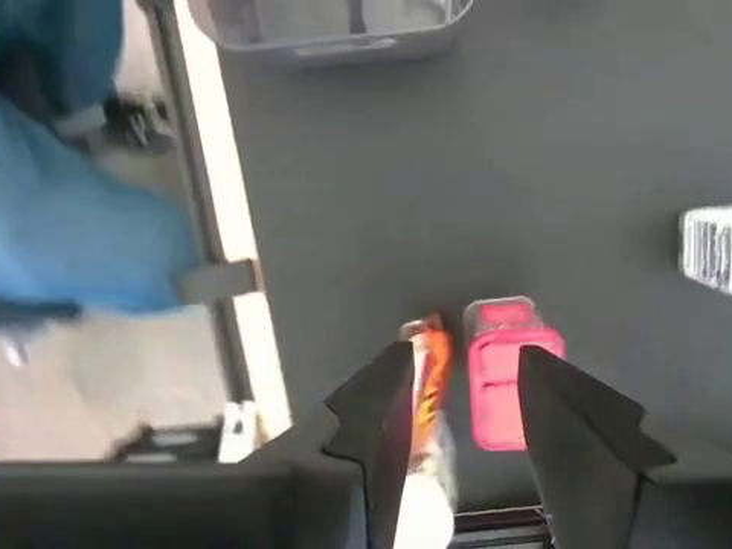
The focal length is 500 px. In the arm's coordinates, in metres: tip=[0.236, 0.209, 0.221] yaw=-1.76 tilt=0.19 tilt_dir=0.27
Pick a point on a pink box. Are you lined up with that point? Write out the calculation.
Pink box: pixel (496, 371)
Going straight down, the gripper lands at: (467, 241)
Error right in the image ≈ 0.016 m
Error up in the image ≈ -0.059 m
Image right, in the arm's axes = (cos(yaw), sin(yaw)) = (cos(-1.76), sin(-1.76)) = (-0.188, -0.982)
Image up, in the arm's axes = (-sin(yaw), cos(yaw)) = (0.982, -0.188)
Move = error right × image right + error up × image up = 0.016 × (-0.188, -0.982) + (-0.059) × (0.982, -0.188) = (-0.061, -0.005) m
New position = tip + move = (0.236, 0.209) + (-0.061, -0.005) = (0.175, 0.204) m
Distance to move = √((-0.061)² + (-0.005)²) = 0.061 m
Lined up (within 0.02 m)? 0.061 ≥ 0.02, so no
